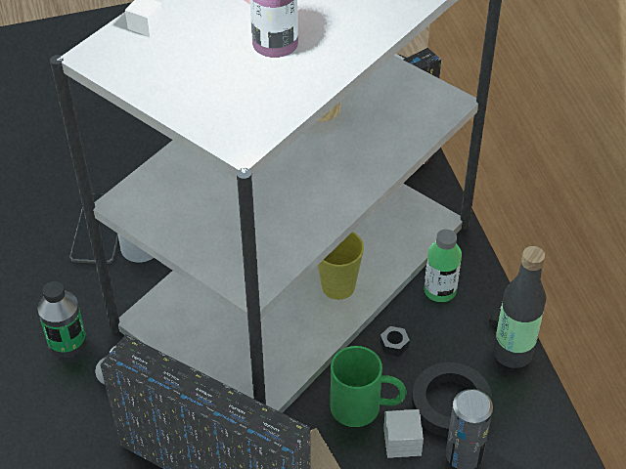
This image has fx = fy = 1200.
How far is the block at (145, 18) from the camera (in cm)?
146.7
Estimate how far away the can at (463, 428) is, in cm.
165.4
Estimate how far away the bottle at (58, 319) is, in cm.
172.3
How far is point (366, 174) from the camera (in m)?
1.671
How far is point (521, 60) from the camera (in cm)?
218.4
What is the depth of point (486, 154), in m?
2.481
